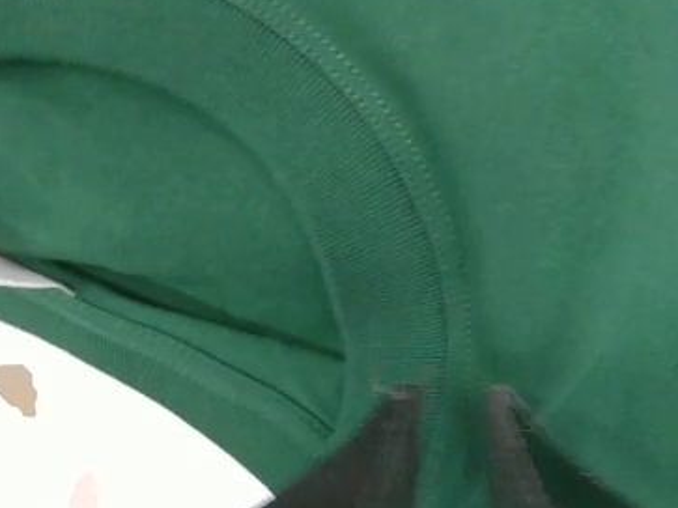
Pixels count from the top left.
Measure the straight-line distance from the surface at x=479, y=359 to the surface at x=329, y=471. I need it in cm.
6.8 centimetres
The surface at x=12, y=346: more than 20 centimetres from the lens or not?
yes
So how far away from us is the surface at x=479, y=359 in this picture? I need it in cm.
15.7 centimetres
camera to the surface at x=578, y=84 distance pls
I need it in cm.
14.3 centimetres
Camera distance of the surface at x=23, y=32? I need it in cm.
15.3 centimetres
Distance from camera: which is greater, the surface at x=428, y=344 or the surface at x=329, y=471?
the surface at x=428, y=344
